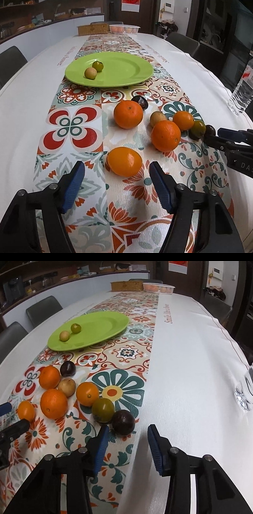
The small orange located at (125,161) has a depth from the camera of 118 mm.
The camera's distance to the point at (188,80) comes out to 310 mm.
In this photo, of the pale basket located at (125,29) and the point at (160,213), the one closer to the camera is the point at (160,213).
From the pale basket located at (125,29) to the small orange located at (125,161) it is 1054 mm.
